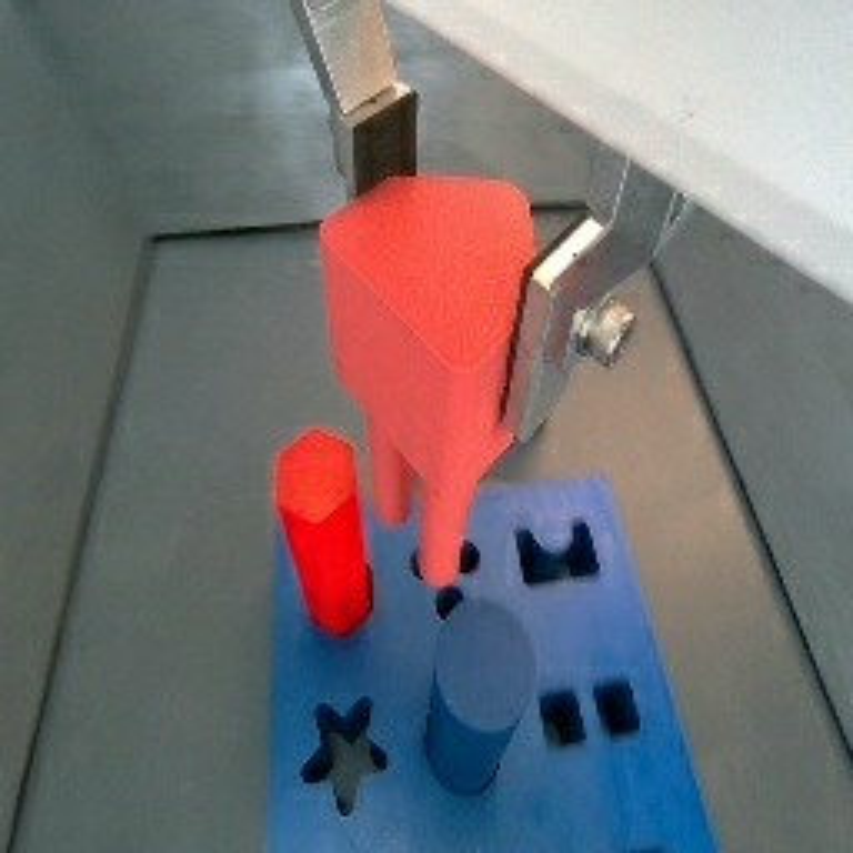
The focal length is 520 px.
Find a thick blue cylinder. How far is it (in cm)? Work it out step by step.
Location: (484, 681)
Edges: (434, 692), (524, 702)
Size in the image = √((524 − 434)² + (702 − 692)²) = 91 px
Physical size ≈ 3.4 cm
Depth = focal length × physical size / size in the image = 520 × 3.4 / 91 = 19.4 cm
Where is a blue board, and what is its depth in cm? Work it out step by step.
Location: (601, 761)
Edges: (274, 664), (661, 664)
Size in the image = 661 − 274 = 387 px
Physical size ≈ 22.7 cm
Depth = focal length × physical size / size in the image = 520 × 22.7 / 387 = 30.5 cm
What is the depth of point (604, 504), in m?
0.356
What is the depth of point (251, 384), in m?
0.465
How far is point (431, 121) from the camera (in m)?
0.558
